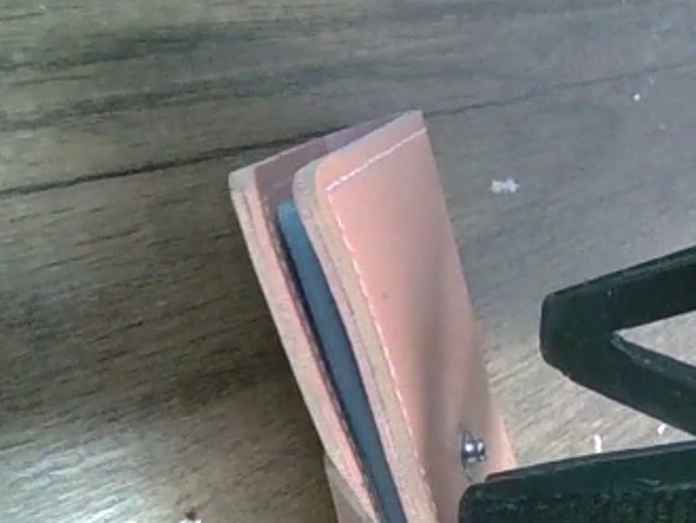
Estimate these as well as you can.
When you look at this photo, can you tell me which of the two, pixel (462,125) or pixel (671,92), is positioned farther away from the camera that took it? pixel (671,92)
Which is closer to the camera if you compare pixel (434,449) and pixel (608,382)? pixel (434,449)
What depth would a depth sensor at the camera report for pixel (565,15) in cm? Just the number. 21.7
